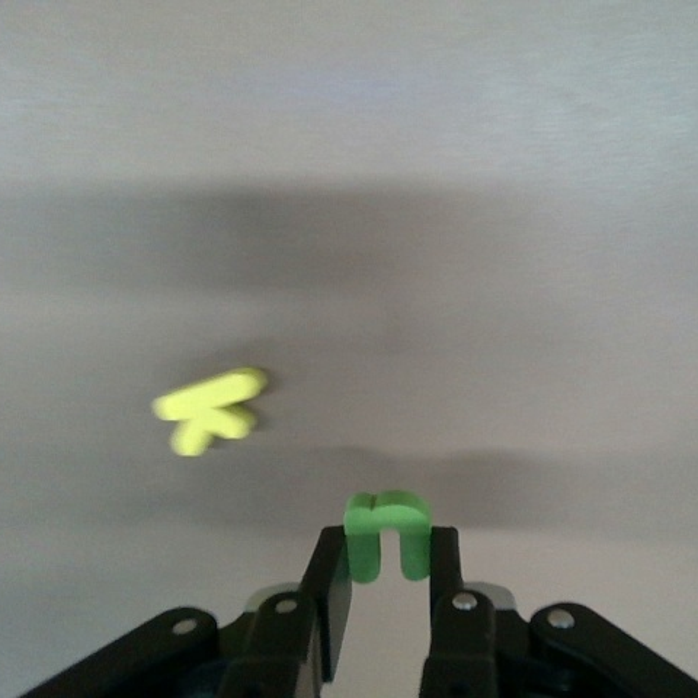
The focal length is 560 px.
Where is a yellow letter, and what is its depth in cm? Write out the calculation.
Position in the image: (214, 410)
Opposite edges: (204, 379), (227, 439)
Apparent span = √((227 - 204)² + (439 - 379)²) = 64 px
Actual span ≈ 2.1 cm
Depth = focal length · actual span / apparent span = 560 · 2.1 / 64 = 18.4 cm
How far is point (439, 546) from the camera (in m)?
0.143
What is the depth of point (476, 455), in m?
0.191
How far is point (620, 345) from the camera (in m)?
0.178
